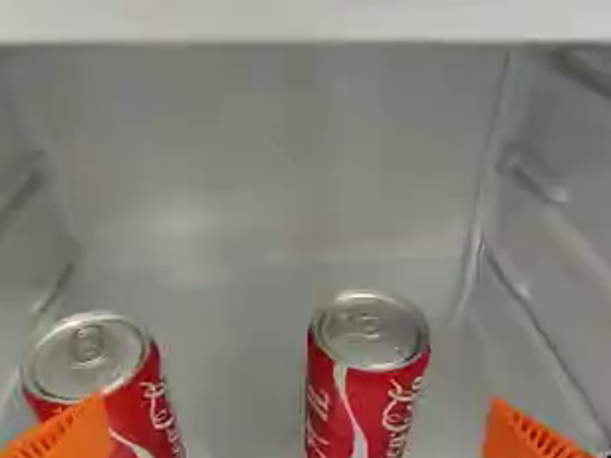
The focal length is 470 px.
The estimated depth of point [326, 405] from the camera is 21.2 cm.
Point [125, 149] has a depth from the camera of 41.1 cm.
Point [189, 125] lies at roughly 41.1 cm from the camera.
